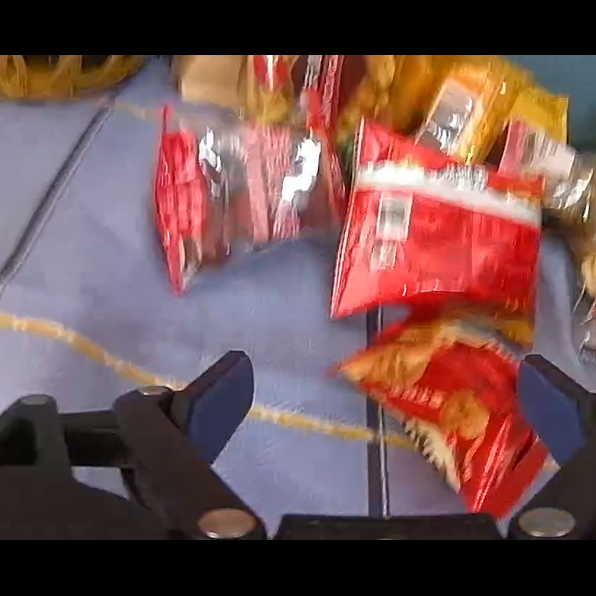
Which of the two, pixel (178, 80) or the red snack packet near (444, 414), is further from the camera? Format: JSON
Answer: {"answer": "pixel (178, 80)"}
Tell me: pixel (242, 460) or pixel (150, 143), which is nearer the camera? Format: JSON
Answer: {"answer": "pixel (242, 460)"}
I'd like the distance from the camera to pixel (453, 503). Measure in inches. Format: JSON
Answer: {"answer_in": 8}
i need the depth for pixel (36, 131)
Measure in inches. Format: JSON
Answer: {"answer_in": 10}
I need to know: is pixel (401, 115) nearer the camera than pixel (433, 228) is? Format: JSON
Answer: {"answer": false}
